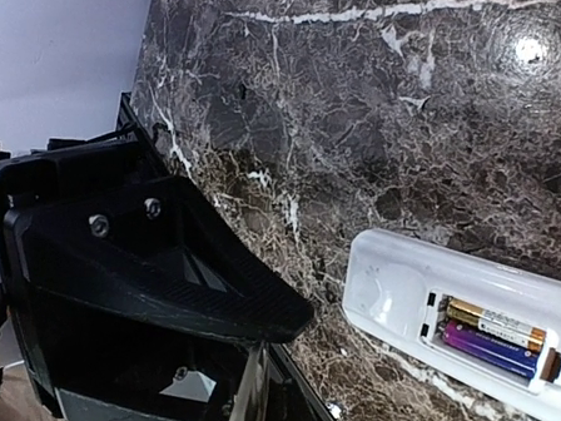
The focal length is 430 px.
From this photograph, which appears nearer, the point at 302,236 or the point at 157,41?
the point at 302,236

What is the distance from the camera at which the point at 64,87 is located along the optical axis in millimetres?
577

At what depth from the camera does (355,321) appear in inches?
8.07

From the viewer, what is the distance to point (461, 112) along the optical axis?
16.9 cm

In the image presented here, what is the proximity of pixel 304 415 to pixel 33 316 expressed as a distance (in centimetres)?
8.8

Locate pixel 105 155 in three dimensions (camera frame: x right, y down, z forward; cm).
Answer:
(-6.1, -1.9, 14.1)

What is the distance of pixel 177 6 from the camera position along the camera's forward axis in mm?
444

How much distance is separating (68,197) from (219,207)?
225 mm

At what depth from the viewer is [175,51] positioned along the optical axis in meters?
0.44

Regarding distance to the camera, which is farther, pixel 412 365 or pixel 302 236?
pixel 302 236

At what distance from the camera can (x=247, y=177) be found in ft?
1.04

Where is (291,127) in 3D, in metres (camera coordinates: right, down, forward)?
(0.007, -0.053, 0.271)

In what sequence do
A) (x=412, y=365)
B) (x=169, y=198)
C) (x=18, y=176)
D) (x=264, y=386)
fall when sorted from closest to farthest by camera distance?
(x=264, y=386) → (x=18, y=176) → (x=169, y=198) → (x=412, y=365)

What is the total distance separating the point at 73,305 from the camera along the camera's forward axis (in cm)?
12.6

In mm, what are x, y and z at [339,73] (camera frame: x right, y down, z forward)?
(34, -76, 231)

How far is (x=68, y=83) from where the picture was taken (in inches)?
22.65

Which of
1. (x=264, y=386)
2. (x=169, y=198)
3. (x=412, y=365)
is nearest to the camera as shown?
(x=264, y=386)

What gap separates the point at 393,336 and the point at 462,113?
0.10 m

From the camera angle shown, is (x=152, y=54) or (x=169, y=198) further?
(x=152, y=54)

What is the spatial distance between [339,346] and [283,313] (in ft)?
0.49

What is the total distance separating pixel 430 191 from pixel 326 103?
0.09 metres

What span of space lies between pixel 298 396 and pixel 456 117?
5.42 inches

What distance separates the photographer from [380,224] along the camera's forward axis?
0.21 metres
